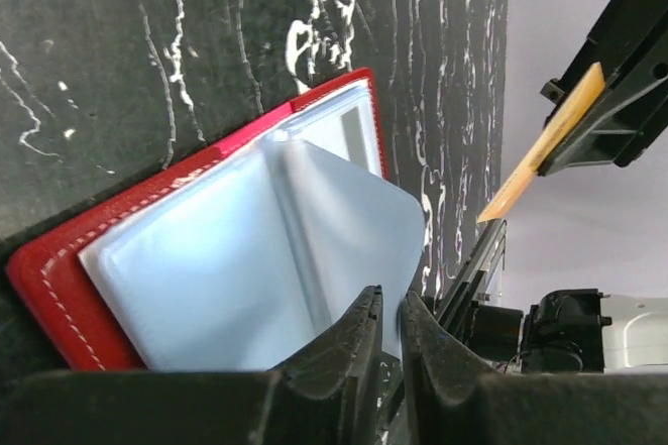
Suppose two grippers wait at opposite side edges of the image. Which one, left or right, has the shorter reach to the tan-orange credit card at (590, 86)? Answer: Right
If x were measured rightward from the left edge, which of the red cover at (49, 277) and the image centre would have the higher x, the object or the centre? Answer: The centre
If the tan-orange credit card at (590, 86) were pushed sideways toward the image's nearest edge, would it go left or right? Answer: Right
